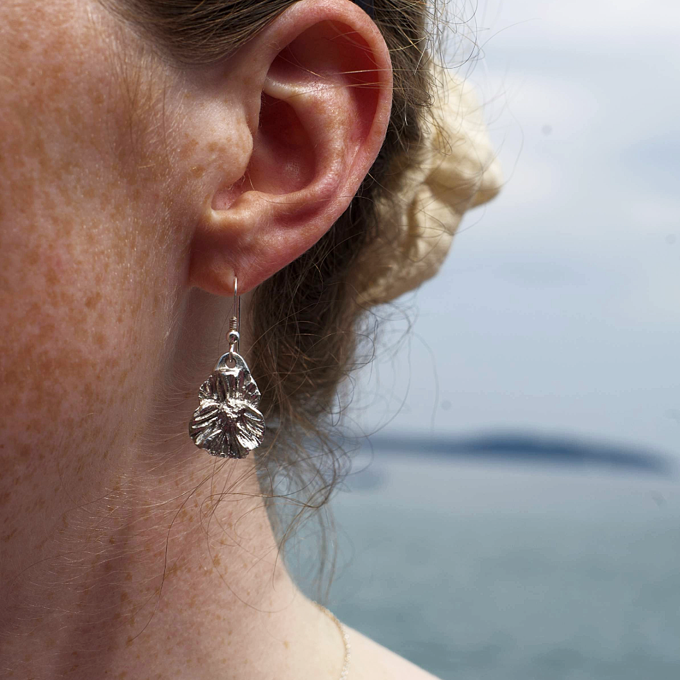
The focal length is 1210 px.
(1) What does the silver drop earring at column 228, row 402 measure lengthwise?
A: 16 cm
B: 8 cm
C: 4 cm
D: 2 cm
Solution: C
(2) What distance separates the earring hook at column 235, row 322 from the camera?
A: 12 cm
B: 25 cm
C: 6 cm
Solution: B
